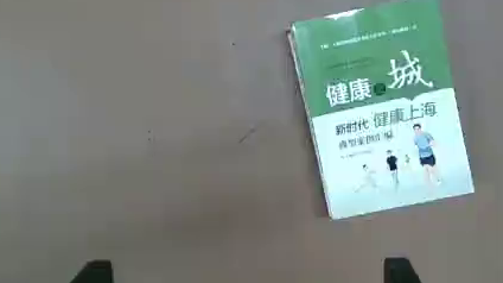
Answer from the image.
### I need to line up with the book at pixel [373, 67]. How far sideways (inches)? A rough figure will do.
right: 5 inches

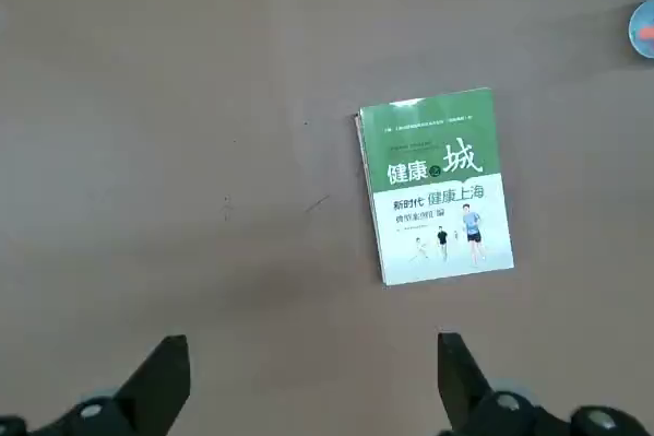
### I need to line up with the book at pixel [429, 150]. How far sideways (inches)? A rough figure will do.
right: 5 inches

